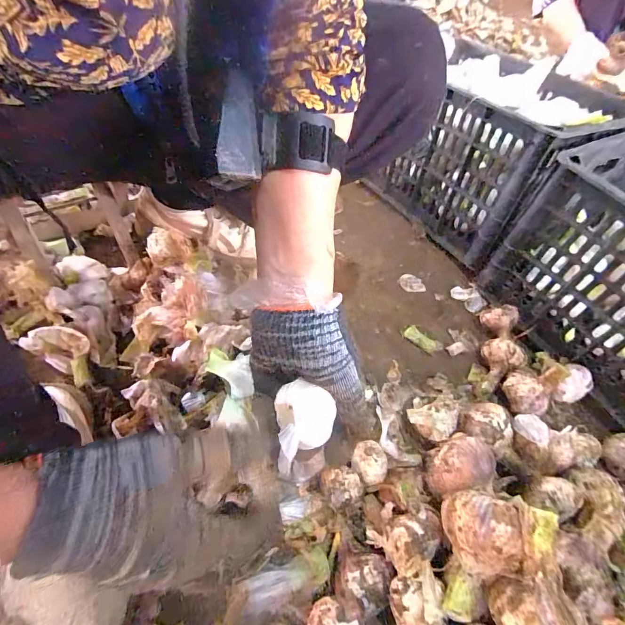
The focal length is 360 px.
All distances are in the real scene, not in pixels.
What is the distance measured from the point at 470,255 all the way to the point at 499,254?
5.6 centimetres

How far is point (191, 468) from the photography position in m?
0.193

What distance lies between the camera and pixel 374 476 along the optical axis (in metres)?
0.370

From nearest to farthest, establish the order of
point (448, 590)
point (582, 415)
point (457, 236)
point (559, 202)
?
point (448, 590) → point (559, 202) → point (582, 415) → point (457, 236)

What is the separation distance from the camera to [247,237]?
53.9 cm

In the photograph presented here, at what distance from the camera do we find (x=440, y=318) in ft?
1.783

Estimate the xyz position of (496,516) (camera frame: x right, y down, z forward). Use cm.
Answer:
(14.1, 15.7, 27.9)

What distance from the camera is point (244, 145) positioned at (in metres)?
0.225

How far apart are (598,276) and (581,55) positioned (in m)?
0.901

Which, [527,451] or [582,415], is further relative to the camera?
[582,415]

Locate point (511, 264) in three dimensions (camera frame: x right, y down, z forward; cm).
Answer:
(28.7, -6.9, 52.6)

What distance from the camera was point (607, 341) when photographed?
0.458m

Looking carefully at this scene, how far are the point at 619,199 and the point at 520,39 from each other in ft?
4.816

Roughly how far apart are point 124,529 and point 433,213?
61.2cm

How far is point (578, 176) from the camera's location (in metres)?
0.421

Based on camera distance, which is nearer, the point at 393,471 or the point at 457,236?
the point at 393,471

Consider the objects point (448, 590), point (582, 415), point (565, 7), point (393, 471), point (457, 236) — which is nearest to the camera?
point (448, 590)

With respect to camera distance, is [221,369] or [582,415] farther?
[582,415]

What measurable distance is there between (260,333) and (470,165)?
45.8cm

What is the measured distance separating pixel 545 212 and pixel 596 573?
380 mm

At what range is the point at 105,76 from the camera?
19.2 centimetres

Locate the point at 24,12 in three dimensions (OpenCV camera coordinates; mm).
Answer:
(-120, -125, 152)

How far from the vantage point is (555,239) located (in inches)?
18.41
